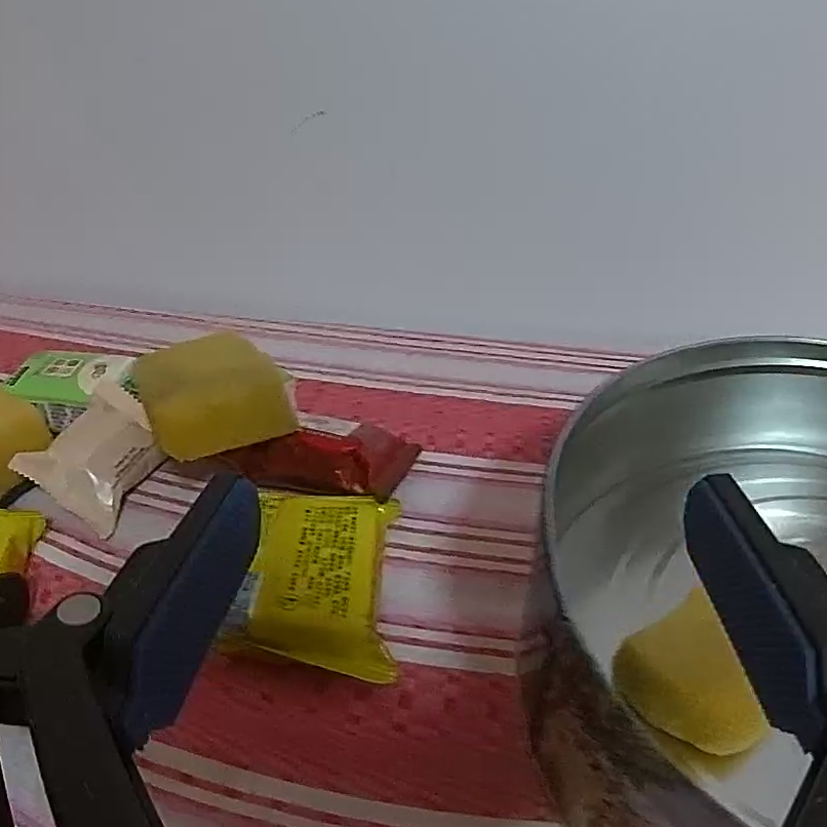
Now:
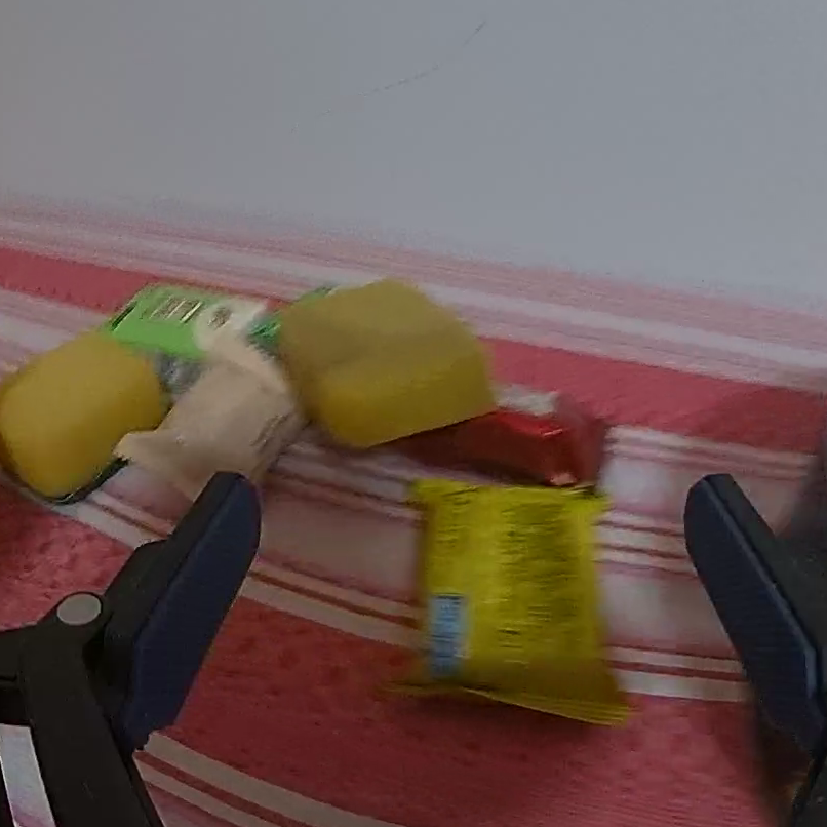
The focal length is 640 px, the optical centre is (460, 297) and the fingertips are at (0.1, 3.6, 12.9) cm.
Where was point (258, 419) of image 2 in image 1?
[122, 448]
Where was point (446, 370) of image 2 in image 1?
[248, 396]
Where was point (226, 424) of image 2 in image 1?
[95, 452]
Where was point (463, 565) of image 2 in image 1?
[264, 552]
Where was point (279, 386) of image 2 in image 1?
[144, 423]
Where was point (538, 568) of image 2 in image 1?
[323, 554]
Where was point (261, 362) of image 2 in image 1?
[131, 405]
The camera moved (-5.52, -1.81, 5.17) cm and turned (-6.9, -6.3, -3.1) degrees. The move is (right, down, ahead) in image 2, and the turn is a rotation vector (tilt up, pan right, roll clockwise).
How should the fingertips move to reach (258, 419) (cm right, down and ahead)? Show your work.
In image 1: (122, 448)
Lens distortion: too large to triangulate
Depth by eye ~ 24.0 cm
Right of the camera ~ -8.0 cm
Down from the camera ~ 4.8 cm
Offset = (right, down, depth) - fingertips = (-8.0, 4.8, 24.0) - (0.1, 3.6, 12.9) = (-8.1, 1.2, 11.1) cm
Between the fingers? no
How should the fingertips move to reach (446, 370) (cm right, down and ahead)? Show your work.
In image 1: (248, 396)
Lens distortion: too large to triangulate
Depth by eye ~ 21.1 cm
Right of the camera = (x - centre x) * depth / focal length = (446 - 460) * 21.1 / 640 = -0.5 cm
Down from the camera = (y - centre y) * depth / focal length = (370 - 297) * 21.1 / 640 = 2.4 cm
Offset = (right, down, depth) - fingertips = (-0.5, 2.4, 21.1) - (0.1, 3.6, 12.9) = (-0.6, -1.2, 8.2) cm
Between the fingers? no
